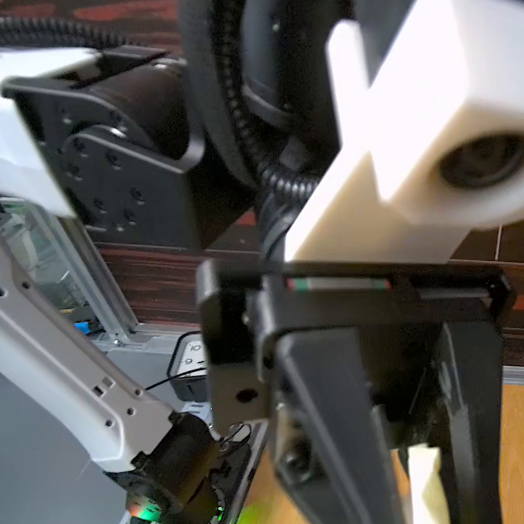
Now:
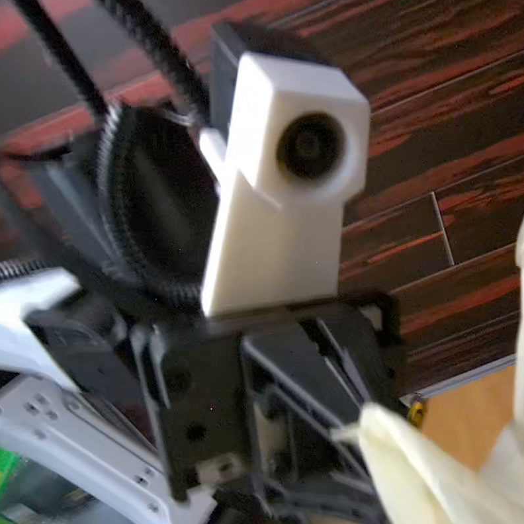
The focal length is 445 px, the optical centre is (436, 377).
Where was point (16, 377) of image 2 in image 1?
out of view
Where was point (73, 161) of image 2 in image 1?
moved
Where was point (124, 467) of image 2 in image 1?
[79, 370]
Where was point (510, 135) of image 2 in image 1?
out of view
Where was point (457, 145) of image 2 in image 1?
out of view
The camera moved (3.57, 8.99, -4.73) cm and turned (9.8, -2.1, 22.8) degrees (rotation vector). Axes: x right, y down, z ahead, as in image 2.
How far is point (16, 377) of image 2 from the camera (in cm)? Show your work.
In image 1: out of view, so can't triangulate
Depth by eye: about 36.8 cm
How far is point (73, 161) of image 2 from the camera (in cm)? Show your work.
In image 1: it moved, so can't triangulate
Depth by eye: about 17.6 cm
